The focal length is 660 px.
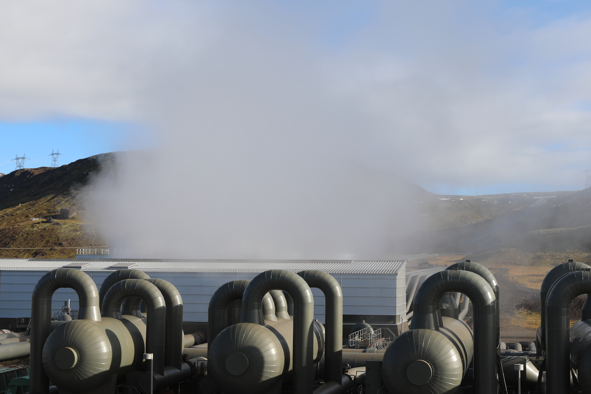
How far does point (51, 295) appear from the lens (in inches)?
1350

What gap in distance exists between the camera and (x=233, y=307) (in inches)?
1429

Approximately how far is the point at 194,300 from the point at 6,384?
22.2 meters

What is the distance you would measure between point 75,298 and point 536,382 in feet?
152

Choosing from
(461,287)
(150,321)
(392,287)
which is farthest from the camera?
(392,287)

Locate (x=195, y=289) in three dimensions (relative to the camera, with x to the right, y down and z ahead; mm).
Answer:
(-8856, 8309, 60713)

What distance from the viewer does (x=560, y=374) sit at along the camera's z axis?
27.5 metres

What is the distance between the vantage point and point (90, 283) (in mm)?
34523

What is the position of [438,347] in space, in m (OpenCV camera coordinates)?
(5.98, 6.28, 27.39)

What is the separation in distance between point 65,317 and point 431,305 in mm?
31631

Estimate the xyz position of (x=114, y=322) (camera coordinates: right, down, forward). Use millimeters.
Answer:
(-9150, 6411, 34984)

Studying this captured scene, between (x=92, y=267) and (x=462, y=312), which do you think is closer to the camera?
(x=462, y=312)

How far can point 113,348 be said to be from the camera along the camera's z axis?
1307 inches

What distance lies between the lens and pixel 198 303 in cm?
6058

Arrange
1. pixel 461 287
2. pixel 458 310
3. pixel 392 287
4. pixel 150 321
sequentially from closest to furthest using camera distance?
pixel 461 287 → pixel 150 321 → pixel 458 310 → pixel 392 287

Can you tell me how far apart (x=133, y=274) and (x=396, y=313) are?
25358mm

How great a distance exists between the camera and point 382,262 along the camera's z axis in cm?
6471

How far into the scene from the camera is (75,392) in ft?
108

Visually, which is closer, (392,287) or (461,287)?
(461,287)

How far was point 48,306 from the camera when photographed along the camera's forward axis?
34693 mm

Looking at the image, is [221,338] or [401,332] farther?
[401,332]

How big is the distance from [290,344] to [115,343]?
8513 millimetres

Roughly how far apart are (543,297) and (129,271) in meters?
24.2
